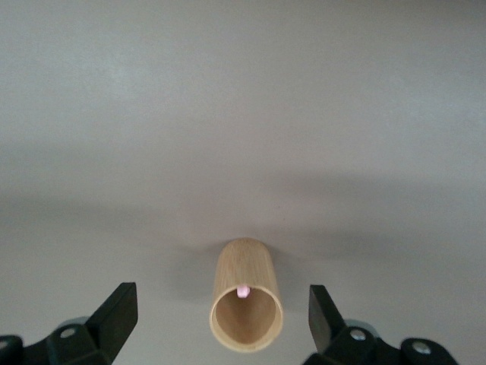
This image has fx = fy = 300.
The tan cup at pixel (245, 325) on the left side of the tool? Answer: No.
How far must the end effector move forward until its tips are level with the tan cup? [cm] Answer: Approximately 17.8 cm.
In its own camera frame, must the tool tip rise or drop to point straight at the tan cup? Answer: Down.
